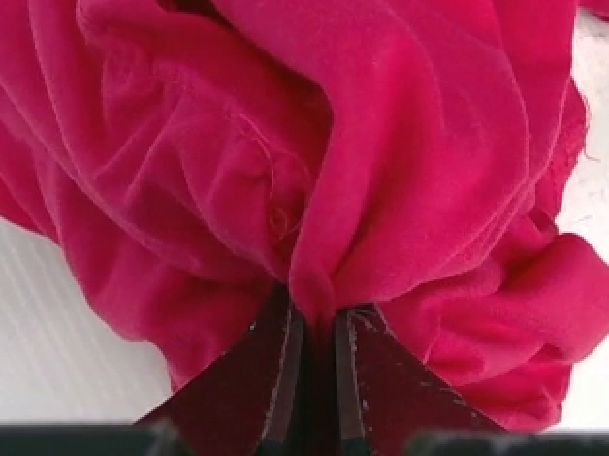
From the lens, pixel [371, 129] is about 11.9 cm away.
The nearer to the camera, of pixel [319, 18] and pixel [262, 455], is pixel [262, 455].
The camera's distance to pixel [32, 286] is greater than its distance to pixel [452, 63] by 10.8 cm.
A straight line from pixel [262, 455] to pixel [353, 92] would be 6.7 cm long.
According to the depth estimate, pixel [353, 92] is 11.8 cm from the camera.
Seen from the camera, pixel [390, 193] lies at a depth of 12.3 cm.
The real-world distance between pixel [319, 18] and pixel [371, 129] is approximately 2.0 cm.
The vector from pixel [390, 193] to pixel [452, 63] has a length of 2.4 cm.
